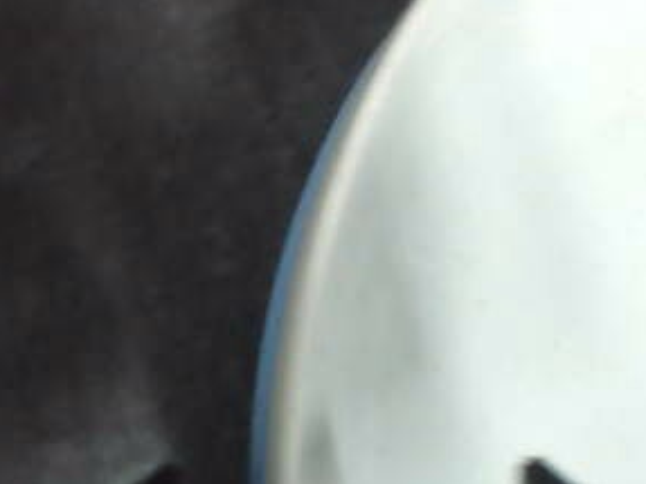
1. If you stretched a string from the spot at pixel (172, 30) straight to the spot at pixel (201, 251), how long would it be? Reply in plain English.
The vector from the spot at pixel (172, 30) to the spot at pixel (201, 251) has a length of 0.034 meters.
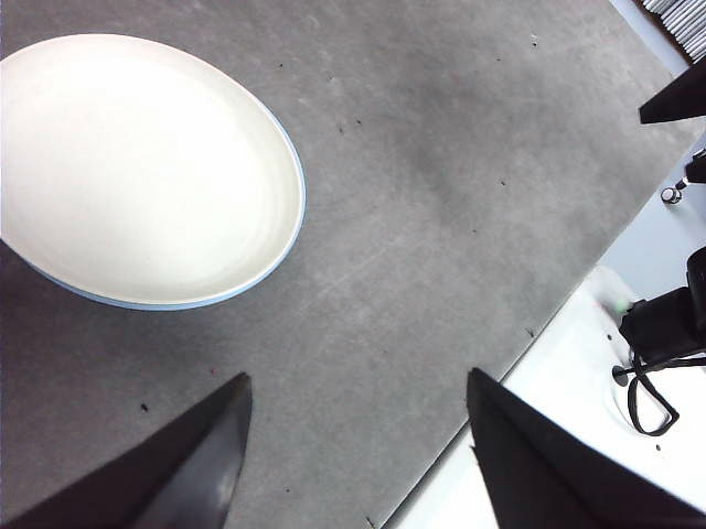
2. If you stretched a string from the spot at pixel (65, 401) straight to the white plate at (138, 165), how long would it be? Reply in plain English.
The vector from the spot at pixel (65, 401) to the white plate at (138, 165) has a length of 0.145 meters.
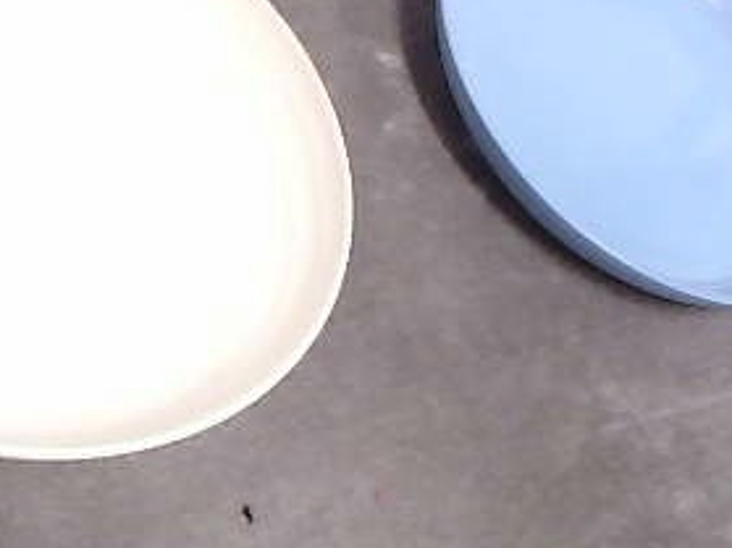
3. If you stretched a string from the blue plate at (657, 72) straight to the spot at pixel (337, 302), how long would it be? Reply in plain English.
The vector from the blue plate at (657, 72) to the spot at pixel (337, 302) has a length of 0.200 meters.
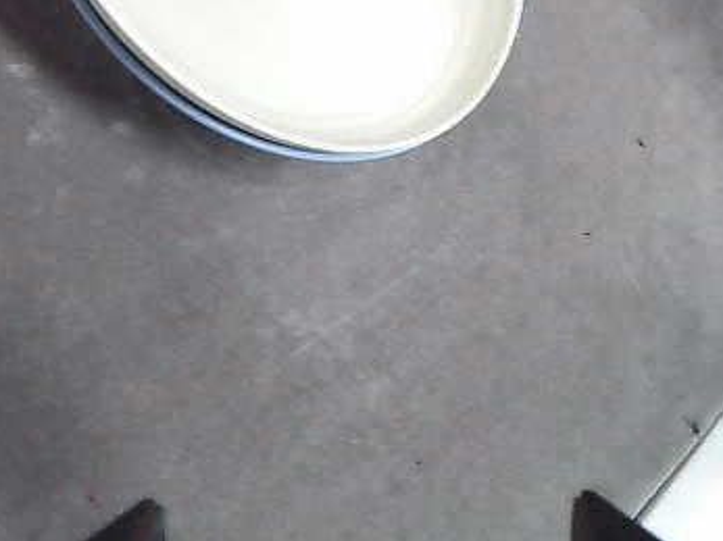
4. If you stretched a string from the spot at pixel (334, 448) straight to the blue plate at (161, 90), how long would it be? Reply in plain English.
The vector from the spot at pixel (334, 448) to the blue plate at (161, 90) has a length of 0.149 meters.
